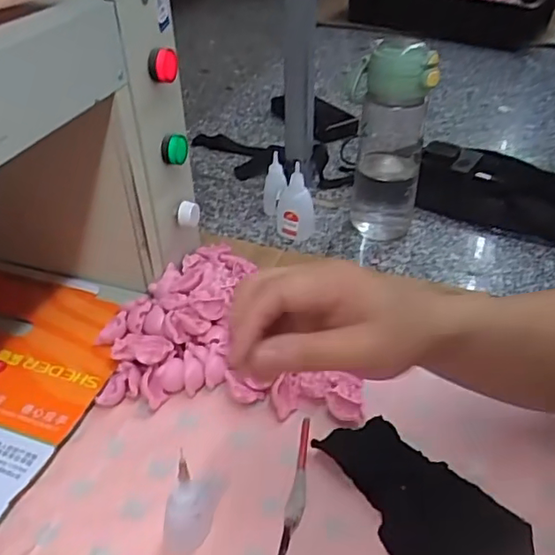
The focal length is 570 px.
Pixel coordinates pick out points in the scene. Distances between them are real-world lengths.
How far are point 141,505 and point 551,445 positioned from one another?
1.029ft

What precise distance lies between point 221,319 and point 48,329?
0.164 meters

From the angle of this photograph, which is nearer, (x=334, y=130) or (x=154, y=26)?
(x=154, y=26)

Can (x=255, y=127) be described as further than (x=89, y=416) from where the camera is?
Yes

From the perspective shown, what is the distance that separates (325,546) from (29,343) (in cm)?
31.3

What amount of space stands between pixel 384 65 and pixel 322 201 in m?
0.217

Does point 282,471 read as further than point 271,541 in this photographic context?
Yes

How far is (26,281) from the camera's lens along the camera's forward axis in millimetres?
586

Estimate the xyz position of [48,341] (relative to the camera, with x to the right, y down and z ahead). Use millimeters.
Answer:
(-206, 58, 516)

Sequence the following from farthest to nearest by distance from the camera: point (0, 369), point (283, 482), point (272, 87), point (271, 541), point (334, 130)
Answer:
point (272, 87) > point (334, 130) > point (0, 369) > point (283, 482) > point (271, 541)

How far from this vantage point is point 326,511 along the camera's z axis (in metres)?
0.400

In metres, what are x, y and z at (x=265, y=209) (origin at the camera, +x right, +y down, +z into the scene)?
(-0.015, -0.084, 0.714)

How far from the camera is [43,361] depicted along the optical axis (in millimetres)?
498

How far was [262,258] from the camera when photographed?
627 millimetres

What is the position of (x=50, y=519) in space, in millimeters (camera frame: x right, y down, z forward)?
(-157, 168, 395)

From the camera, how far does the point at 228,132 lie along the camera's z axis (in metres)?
0.897

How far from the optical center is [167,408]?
1.550 ft

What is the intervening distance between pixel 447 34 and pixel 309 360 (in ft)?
3.506

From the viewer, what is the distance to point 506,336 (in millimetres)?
348

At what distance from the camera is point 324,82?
1.016 metres

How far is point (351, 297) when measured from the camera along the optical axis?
292 mm

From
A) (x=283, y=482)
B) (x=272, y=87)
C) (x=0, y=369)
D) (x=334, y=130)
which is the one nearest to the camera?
(x=283, y=482)

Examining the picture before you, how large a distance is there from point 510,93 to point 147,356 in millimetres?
813
